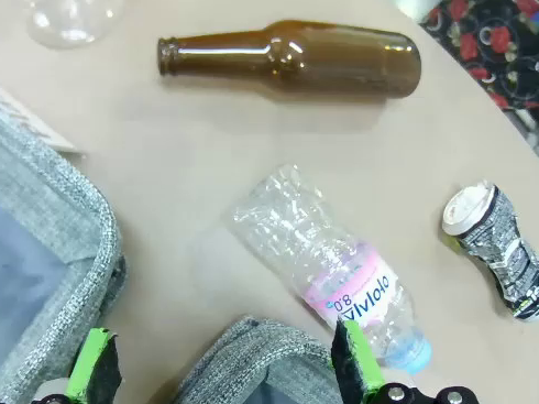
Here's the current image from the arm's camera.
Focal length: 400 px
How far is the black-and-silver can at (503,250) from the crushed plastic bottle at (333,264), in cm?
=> 15.6 cm.
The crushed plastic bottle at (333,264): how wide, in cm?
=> 5.9 cm.
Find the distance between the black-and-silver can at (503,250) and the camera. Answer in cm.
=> 25.5 cm.
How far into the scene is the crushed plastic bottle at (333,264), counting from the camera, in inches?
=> 9.2 in.
